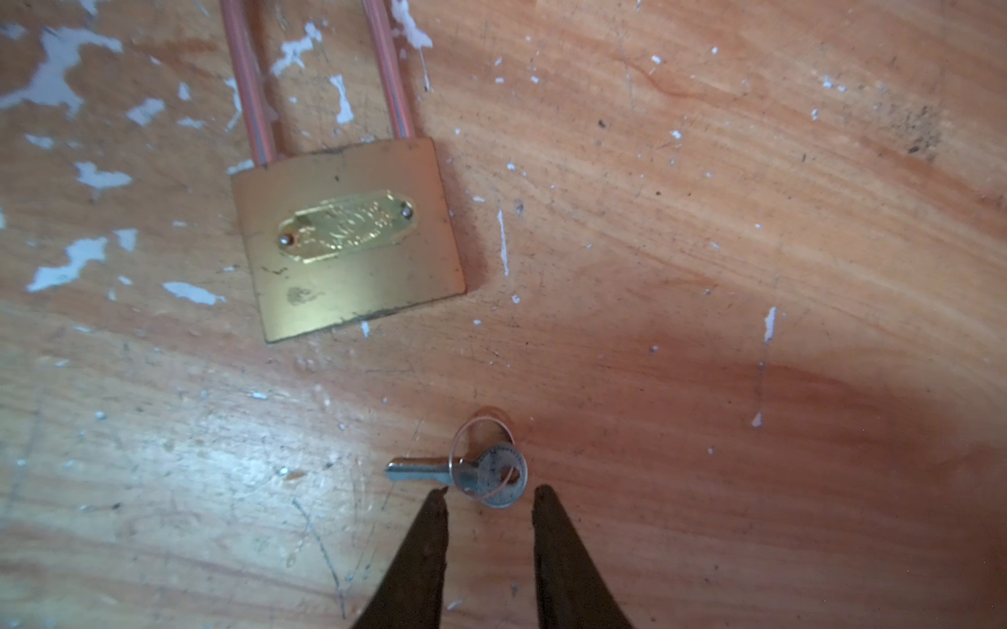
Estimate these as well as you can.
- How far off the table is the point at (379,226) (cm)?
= 1.6
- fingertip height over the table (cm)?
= 2.1
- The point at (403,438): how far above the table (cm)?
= 0.0
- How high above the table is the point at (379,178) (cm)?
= 1.6
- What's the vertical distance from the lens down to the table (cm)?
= 11.7
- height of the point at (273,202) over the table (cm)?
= 1.5
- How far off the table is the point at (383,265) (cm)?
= 1.6
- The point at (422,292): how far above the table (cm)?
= 1.5
